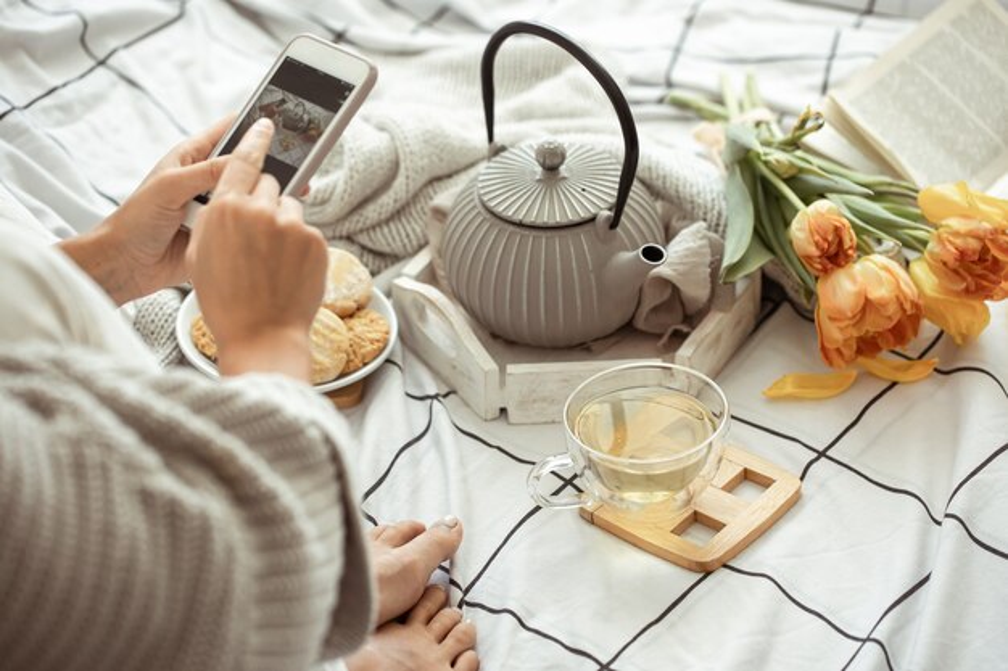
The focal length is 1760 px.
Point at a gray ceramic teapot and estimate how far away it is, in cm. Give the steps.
Position in the image: (553, 227)
Opposite edges: (546, 346), (559, 34)
Apparent span = √((559 - 546)² + (346 - 34)²) = 312 px
Physical span ≈ 20.4 cm
Depth = focal length · physical span / apparent span = 1760 · 20.4 / 312 = 115.1 cm
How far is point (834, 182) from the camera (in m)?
1.202
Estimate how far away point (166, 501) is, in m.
0.773
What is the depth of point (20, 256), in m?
0.811
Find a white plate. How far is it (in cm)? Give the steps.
Position in the image: (332, 385)
Opposite edges: (176, 338), (395, 343)
Apparent span = √((395 - 176)² + (343 - 338)²) = 219 px
Physical span ≈ 15.1 cm
Depth = focal length · physical span / apparent span = 1760 · 15.1 / 219 = 121.4 cm
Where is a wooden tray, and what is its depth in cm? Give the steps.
Position in the image: (546, 367)
Opposite edges: (411, 348), (743, 341)
Apparent span = √((743 - 411)² + (348 - 341)²) = 332 px
Physical span ≈ 22.4 cm
Depth = focal length · physical span / apparent span = 1760 · 22.4 / 332 = 118.7 cm
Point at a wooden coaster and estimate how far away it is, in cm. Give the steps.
Position in the image: (707, 514)
Opposite edges: (590, 522), (801, 486)
Apparent span = √((801 - 590)² + (522 - 486)²) = 214 px
Physical span ≈ 13.1 cm
Depth = focal length · physical span / apparent span = 1760 · 13.1 / 214 = 107.7 cm
